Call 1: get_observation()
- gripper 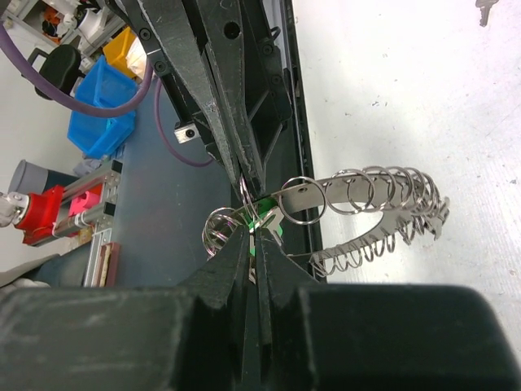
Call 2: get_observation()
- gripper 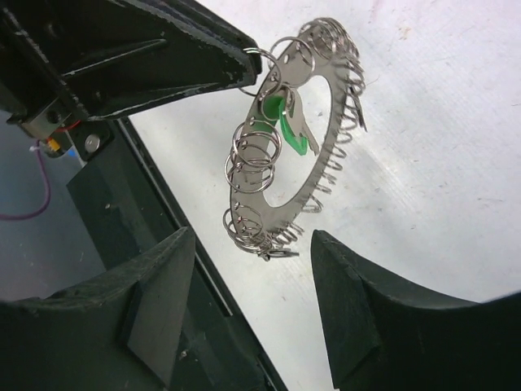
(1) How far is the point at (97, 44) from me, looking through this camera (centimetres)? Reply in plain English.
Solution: It's about 13.0 centimeters away.
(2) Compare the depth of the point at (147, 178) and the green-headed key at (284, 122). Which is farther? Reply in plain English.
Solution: The point at (147, 178) is more distant.
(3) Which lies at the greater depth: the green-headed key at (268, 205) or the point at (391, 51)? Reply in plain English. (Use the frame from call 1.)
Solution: That would be the point at (391, 51).
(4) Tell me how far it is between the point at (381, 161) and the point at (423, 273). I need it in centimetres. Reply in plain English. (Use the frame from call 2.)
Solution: It comes to 12.6 centimeters.
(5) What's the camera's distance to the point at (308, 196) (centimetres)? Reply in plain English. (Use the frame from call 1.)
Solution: Maybe 17.2 centimeters.
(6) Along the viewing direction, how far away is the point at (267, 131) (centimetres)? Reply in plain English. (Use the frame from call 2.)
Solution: I'd estimate 14.9 centimeters.
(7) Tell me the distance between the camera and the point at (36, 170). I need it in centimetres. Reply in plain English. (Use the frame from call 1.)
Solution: 196.3 centimeters, roughly.
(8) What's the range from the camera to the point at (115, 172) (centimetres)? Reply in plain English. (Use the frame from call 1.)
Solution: 83.4 centimeters or so.
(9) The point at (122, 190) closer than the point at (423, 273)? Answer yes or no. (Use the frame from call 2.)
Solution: No
